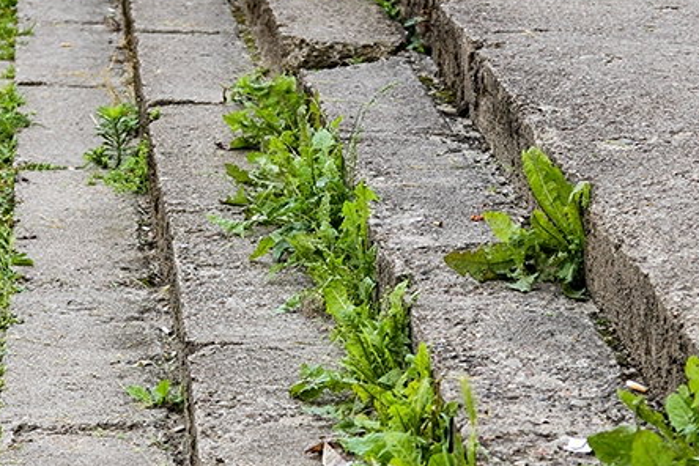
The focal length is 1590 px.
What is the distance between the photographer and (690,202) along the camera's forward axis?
3417mm

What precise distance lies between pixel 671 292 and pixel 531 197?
0.94 meters

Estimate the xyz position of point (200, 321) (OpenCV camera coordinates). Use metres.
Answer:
(-0.36, 0.22, 3.87)

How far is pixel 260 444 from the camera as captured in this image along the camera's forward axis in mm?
3256

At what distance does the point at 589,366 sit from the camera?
10.2 feet

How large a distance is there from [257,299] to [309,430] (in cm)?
74

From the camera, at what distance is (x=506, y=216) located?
350 centimetres

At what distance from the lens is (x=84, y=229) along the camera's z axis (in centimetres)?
514

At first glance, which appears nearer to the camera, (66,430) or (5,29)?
(66,430)

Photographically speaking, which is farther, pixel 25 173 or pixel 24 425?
pixel 25 173

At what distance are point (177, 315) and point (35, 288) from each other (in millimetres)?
648

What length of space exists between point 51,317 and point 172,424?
2.58 ft

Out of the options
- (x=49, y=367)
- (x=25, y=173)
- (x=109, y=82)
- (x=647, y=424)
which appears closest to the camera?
(x=647, y=424)

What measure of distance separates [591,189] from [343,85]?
5.27ft

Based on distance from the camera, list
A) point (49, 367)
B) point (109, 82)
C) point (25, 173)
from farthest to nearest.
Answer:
point (109, 82)
point (25, 173)
point (49, 367)

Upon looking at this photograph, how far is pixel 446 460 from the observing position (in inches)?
112

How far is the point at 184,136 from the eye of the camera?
5.27 metres

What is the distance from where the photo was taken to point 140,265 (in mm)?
4882

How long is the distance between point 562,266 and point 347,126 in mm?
1270

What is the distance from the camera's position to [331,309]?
12.1ft

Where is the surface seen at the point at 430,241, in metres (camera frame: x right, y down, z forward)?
(0.19, 0.02, 3.69)

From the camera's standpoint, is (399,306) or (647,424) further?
(399,306)

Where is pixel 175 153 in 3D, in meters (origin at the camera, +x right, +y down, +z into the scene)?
(-0.56, -0.25, 5.10)
